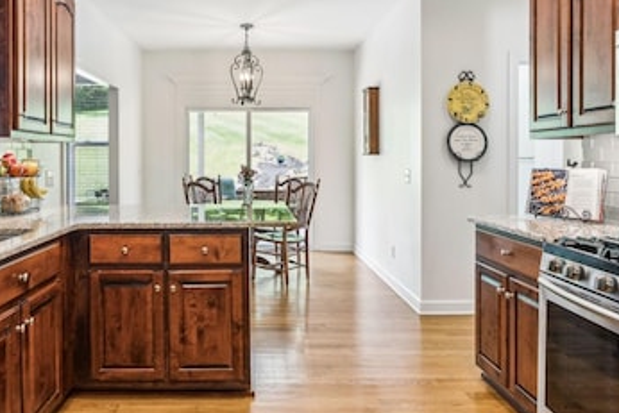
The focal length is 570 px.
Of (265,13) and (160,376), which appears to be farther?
(265,13)

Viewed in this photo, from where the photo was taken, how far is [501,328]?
2904 millimetres

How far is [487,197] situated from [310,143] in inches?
123

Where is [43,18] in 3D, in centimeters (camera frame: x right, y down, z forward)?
(-142, -100, 285)

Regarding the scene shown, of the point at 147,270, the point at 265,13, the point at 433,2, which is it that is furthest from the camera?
the point at 265,13

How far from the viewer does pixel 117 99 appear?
232 inches

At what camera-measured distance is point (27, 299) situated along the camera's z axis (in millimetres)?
2195

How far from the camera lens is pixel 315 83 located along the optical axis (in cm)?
717

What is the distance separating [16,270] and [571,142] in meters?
2.96

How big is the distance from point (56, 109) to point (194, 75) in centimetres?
402

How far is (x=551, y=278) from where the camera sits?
7.42ft

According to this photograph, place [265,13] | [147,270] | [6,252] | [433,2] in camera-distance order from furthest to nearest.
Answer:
[265,13], [433,2], [147,270], [6,252]

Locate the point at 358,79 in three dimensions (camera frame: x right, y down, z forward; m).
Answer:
(0.58, -1.57, 6.99)

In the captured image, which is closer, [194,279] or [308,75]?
[194,279]

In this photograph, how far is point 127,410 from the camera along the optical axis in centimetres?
274

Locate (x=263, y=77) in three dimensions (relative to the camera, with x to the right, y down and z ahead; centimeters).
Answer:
(-59, -164, 708)

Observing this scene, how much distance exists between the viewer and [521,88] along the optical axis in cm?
466

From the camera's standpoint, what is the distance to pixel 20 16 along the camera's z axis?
2.55 meters

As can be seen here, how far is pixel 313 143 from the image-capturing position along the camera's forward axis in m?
7.23

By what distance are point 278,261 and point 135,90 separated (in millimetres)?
2659

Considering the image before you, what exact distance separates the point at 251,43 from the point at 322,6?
176 centimetres

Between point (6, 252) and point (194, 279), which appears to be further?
point (194, 279)

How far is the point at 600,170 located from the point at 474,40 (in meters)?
1.90
